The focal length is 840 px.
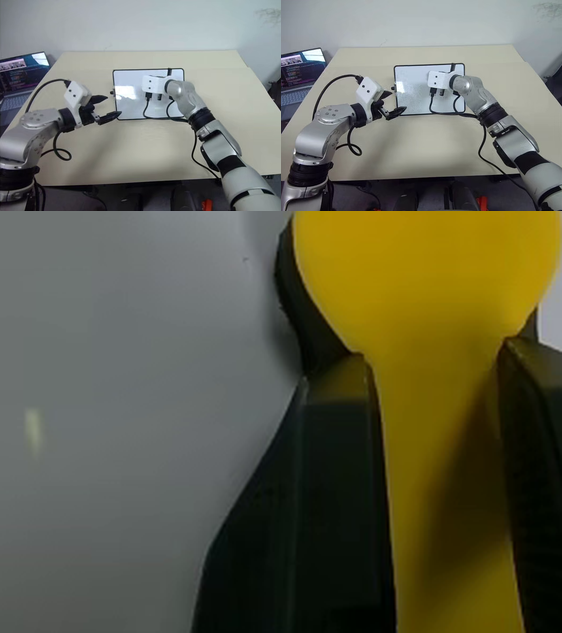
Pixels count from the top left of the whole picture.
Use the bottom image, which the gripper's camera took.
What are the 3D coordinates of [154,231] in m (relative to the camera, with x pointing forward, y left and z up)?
(0.103, 0.016, 0.024)

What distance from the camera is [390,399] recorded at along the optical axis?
0.312 ft

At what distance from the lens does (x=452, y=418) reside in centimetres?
9.6

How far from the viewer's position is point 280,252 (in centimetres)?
9.8

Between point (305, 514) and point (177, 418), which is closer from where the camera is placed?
point (305, 514)

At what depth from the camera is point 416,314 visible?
0.312ft

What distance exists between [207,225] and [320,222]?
0.018 m

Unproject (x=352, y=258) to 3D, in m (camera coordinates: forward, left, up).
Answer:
(0.094, -0.008, 0.019)

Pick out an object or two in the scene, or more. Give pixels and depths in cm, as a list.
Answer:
- eraser (426, 327): 9.5 cm

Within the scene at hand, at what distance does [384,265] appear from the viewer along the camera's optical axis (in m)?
0.094

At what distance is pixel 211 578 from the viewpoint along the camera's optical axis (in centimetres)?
6.9

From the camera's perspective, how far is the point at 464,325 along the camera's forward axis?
3.78 inches

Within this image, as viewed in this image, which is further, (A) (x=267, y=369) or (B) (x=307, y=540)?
(A) (x=267, y=369)

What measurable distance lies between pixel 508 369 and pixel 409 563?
0.024 metres

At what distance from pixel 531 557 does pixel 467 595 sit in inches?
0.69

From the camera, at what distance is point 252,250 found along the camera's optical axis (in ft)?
0.350

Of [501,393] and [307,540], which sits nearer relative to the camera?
[307,540]

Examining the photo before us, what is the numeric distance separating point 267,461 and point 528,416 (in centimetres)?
2.7
